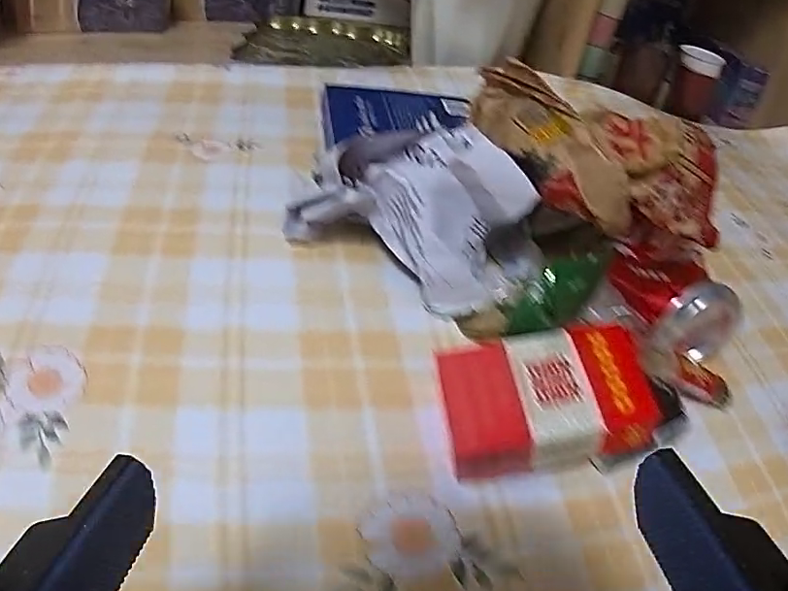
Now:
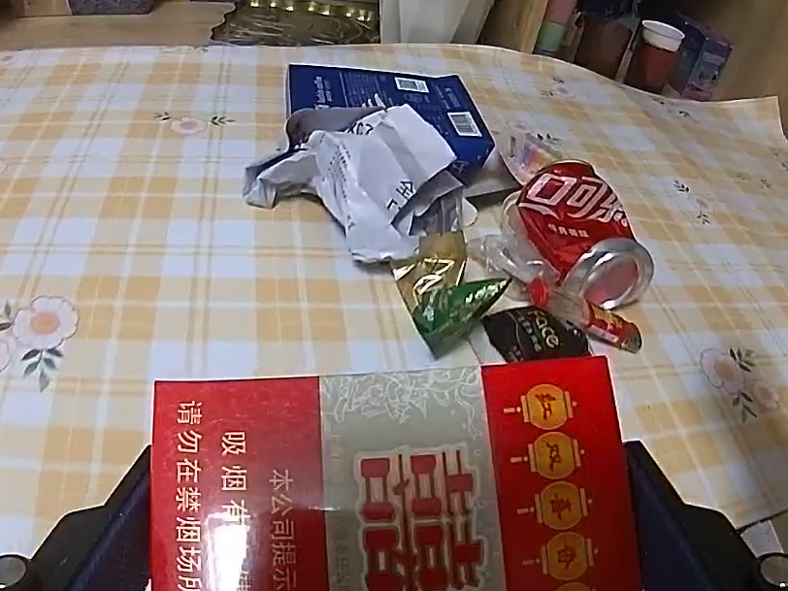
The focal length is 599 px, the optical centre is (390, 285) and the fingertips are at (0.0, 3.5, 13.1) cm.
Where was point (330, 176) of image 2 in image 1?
[393, 215]
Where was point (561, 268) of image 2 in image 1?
[647, 316]
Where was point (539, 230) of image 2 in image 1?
[619, 273]
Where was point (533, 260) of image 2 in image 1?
[616, 307]
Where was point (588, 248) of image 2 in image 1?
[676, 294]
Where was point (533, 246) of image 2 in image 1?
[614, 291]
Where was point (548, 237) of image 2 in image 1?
[630, 280]
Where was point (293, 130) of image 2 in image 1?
[342, 159]
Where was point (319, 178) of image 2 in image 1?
[379, 215]
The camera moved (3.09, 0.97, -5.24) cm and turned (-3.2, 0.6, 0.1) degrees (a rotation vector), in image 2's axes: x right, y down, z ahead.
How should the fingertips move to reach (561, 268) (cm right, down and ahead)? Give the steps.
In image 1: (647, 316)
Lens distortion: too large to triangulate
Estimated depth ≈ 35.0 cm
Right of the camera ≈ 10.3 cm
Down from the camera ≈ -1.0 cm
Offset = (right, down, depth) - fingertips = (10.3, -1.0, 35.0) - (0.0, 3.5, 13.1) = (10.3, -4.5, 21.9) cm
Between the fingers? no
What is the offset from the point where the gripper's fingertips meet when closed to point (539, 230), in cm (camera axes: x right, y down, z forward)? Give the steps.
In image 1: (619, 273)
Lens distortion: too large to triangulate
Estimated depth ≈ 37.0 cm
Right of the camera ≈ 9.4 cm
Down from the camera ≈ -3.5 cm
Offset = (right, down, depth) - fingertips = (9.4, -3.5, 37.0) - (0.0, 3.5, 13.1) = (9.4, -7.0, 23.9) cm
Between the fingers? no
